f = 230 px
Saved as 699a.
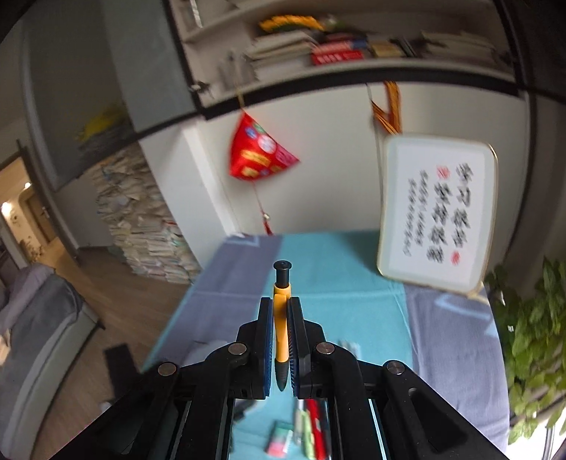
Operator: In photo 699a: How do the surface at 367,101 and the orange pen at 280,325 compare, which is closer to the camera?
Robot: the orange pen at 280,325
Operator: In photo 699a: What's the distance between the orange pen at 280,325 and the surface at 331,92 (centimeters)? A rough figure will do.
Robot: about 58 cm
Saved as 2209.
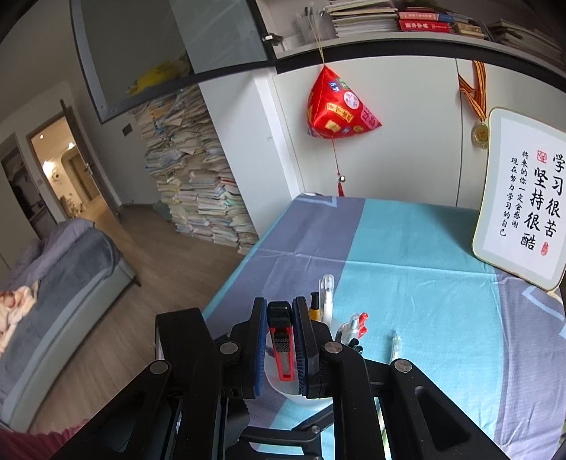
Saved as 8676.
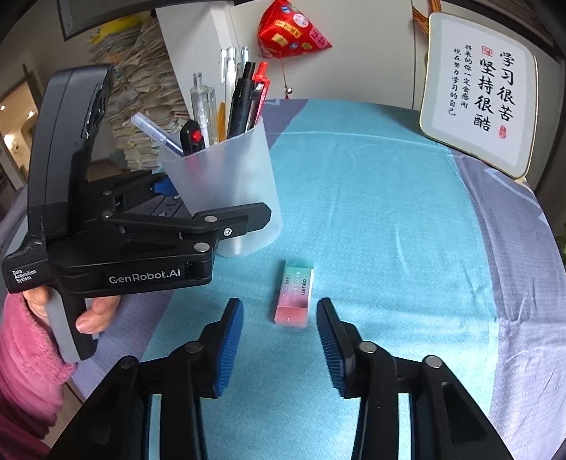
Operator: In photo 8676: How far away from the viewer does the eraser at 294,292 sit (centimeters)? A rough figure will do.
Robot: about 14 cm
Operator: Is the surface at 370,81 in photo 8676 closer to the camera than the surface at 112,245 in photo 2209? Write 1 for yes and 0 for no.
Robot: 1
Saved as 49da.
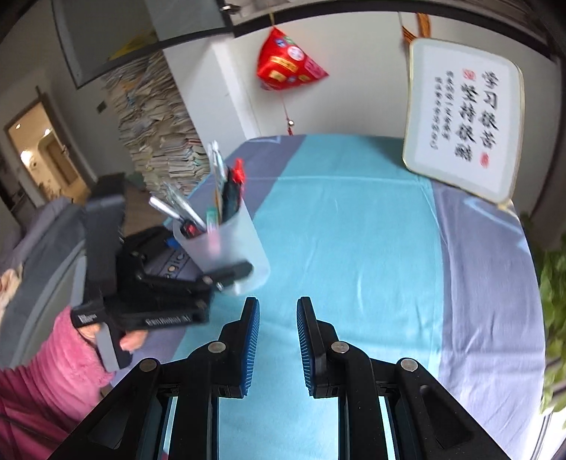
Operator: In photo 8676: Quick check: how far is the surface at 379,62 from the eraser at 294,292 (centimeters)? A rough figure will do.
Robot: about 63 cm
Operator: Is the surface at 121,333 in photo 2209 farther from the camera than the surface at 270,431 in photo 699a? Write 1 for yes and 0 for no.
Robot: 1
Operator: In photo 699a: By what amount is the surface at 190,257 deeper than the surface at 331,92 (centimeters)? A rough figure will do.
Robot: about 61 cm
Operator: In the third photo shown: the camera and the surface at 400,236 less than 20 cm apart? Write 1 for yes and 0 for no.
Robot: 1
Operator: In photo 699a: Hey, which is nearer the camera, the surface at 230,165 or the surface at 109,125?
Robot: the surface at 230,165
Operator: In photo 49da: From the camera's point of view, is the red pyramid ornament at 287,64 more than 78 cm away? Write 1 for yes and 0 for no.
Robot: 0
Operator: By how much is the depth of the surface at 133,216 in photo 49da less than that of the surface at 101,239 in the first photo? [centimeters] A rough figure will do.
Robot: 50 cm
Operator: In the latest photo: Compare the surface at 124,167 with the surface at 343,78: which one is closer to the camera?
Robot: the surface at 343,78
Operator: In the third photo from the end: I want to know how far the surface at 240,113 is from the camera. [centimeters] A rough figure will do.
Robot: about 65 cm
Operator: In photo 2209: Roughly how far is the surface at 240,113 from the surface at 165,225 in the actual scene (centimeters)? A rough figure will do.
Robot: about 156 cm
